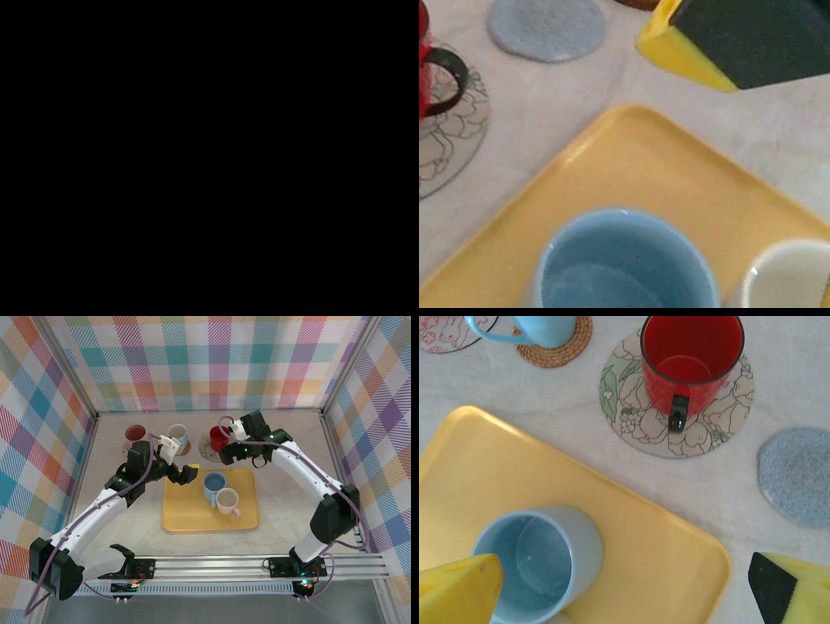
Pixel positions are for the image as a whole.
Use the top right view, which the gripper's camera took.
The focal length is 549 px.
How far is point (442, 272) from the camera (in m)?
0.332
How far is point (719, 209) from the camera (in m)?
0.392
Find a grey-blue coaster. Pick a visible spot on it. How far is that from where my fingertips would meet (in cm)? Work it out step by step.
Where the fingertips would meet: pixel (548, 298), depth ≈ 9.3 cm
Grey-blue coaster: pixel (545, 21), depth ≈ 50.4 cm
Ahead = object depth - fingertip depth = 50.4 - 9.3 = 41.1 cm
Right of the fingertips ≈ 0.1 cm
Down from the fingertips ≈ -9.9 cm
Distance = √(ahead² + right² + down²) = √(41.1² + 0.1² + (-9.9)²) = 42.3 cm
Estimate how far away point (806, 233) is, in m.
0.383
